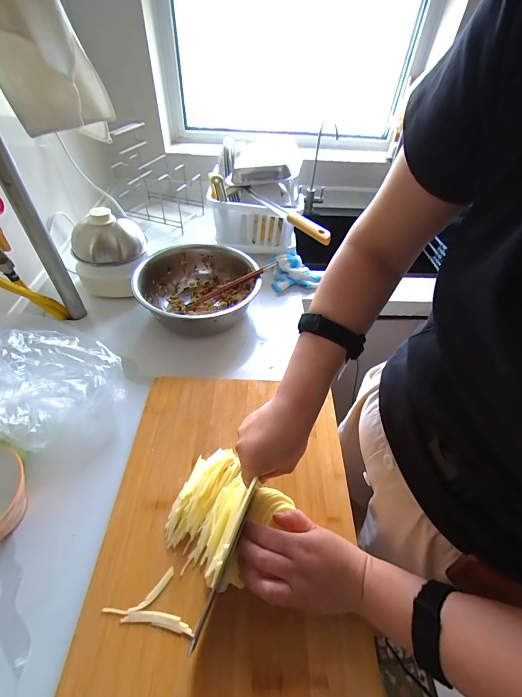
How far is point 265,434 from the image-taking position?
1.126 feet

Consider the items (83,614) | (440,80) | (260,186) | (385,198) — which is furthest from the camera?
(260,186)

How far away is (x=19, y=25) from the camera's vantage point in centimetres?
33.9

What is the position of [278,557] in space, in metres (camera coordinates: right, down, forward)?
(0.019, 0.217, 0.313)

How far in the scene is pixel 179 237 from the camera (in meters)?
0.97

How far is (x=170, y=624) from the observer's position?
0.32m

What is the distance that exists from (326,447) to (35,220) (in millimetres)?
612

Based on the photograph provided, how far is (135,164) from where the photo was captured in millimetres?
973

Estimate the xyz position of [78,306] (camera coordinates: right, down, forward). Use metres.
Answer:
(-0.389, -0.090, 0.640)

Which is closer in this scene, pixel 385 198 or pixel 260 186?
pixel 385 198

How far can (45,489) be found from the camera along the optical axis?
419mm

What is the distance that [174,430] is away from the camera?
47.2 cm

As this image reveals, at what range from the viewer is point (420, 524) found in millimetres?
325

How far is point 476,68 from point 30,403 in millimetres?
568

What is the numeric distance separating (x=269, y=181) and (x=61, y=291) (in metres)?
0.55

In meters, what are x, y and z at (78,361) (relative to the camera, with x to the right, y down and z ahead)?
(-0.270, 0.019, 0.445)

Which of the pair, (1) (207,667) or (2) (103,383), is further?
(2) (103,383)

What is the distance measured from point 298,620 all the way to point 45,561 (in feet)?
1.05

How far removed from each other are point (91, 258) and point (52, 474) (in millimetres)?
420

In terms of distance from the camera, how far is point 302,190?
3.531 feet

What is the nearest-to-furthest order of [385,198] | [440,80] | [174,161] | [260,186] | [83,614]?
[440,80]
[385,198]
[83,614]
[260,186]
[174,161]

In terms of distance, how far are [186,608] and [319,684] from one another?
0.15 meters

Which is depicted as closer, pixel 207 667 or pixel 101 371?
pixel 207 667
